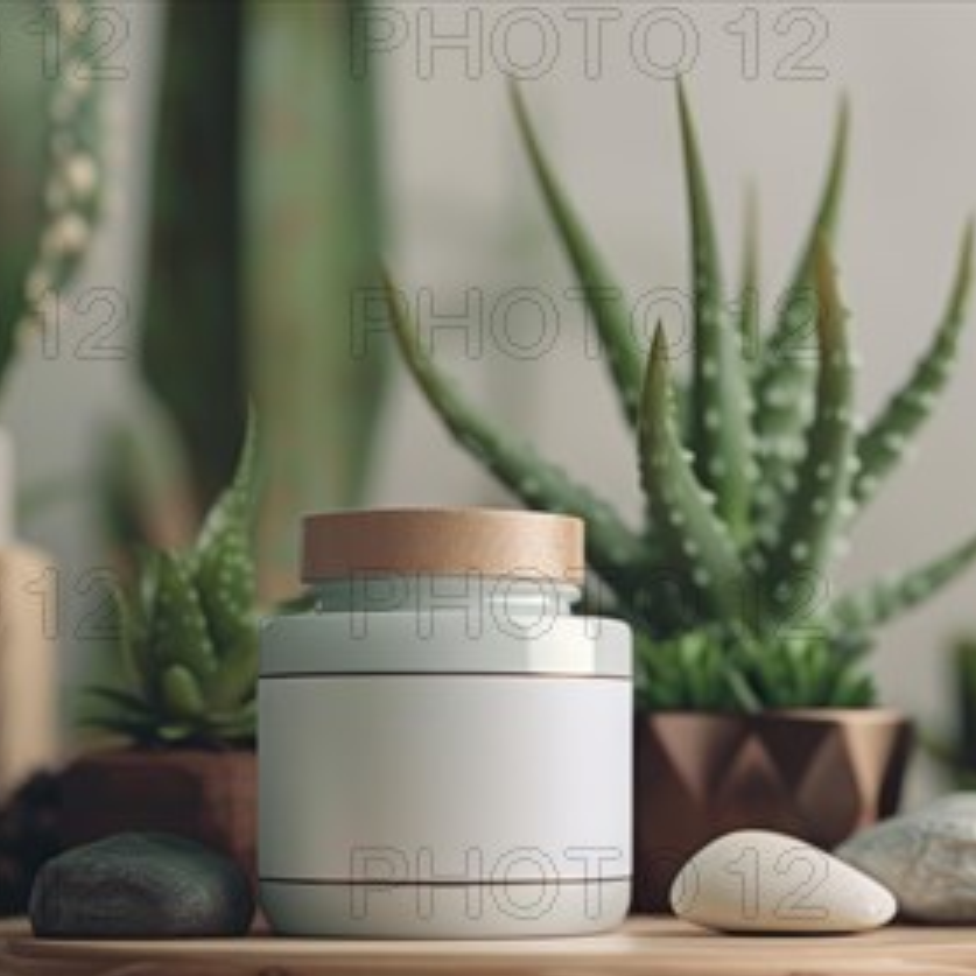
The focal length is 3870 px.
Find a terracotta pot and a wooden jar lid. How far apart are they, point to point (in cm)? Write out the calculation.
Terracotta pot: at (757, 781), depth ≈ 93.3 cm
Wooden jar lid: at (442, 543), depth ≈ 84.2 cm
Difference in the image plane ≈ 8.9 cm
Depth difference = 93.3 - 84.2 = 9.1 cm
Total distance = √(difference in the image plane² + depth difference²) = √(8.9² + 9.1²) = 12.7 cm
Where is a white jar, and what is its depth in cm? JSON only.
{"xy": [446, 732], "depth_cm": 82.5}
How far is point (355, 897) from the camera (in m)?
0.830
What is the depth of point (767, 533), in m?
0.976
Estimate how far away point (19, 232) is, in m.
1.189
